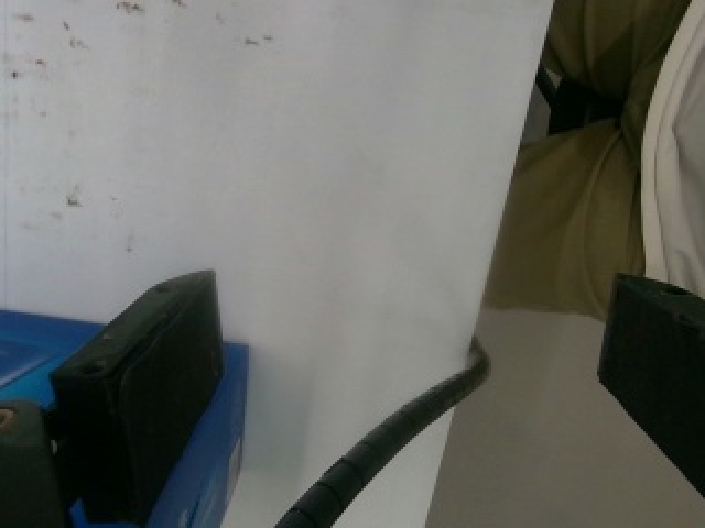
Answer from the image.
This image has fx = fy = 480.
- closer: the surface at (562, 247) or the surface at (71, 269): the surface at (71, 269)
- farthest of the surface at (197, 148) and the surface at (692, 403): the surface at (197, 148)
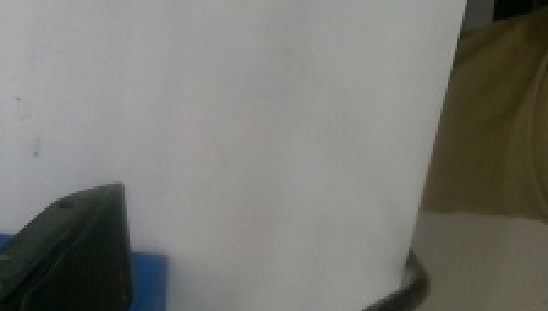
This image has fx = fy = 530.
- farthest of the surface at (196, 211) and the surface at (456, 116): the surface at (456, 116)
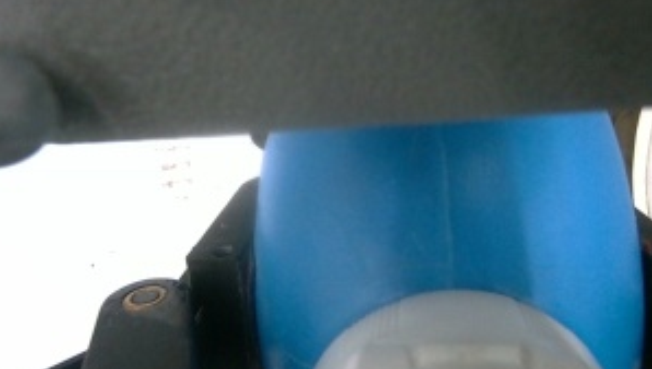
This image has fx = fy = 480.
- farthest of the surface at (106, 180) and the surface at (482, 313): the surface at (106, 180)
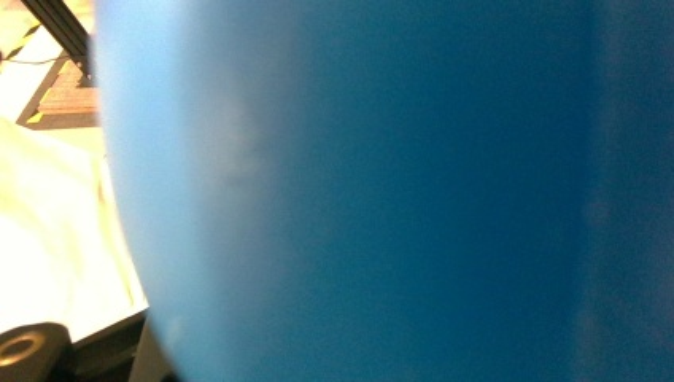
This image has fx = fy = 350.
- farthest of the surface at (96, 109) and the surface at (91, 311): the surface at (96, 109)
